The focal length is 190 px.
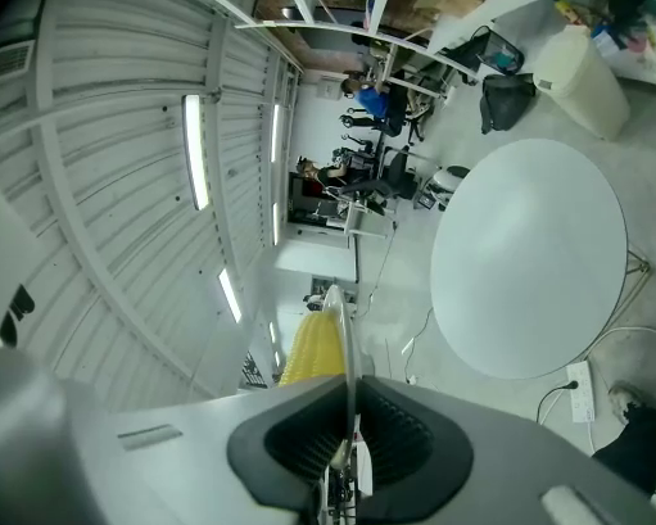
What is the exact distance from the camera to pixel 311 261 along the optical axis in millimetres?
5036

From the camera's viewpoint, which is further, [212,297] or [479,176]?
[212,297]

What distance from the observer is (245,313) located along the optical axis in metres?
4.15

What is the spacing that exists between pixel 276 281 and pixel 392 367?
145.79 inches

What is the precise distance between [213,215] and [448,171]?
297.4 cm

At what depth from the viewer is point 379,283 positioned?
120.94 inches

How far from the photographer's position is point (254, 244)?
178.59 inches

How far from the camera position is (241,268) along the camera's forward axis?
4019 mm

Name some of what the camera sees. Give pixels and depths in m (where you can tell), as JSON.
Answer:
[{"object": "plate", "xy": [345, 340]}, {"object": "corn", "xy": [311, 349]}, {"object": "bench", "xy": [526, 258], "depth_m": 0.227}]

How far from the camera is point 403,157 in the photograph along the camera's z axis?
1.64 meters

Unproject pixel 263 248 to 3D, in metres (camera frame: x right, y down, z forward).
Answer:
(-1.720, -0.390, 5.211)

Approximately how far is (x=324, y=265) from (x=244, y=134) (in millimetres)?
3291

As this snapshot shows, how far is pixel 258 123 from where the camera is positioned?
3353 mm

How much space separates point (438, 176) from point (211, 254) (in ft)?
10.04

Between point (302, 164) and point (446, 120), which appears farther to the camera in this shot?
point (302, 164)

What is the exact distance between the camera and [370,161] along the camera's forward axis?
2.75 meters

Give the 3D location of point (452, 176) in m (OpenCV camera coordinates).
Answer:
(0.703, -0.522, 0.955)
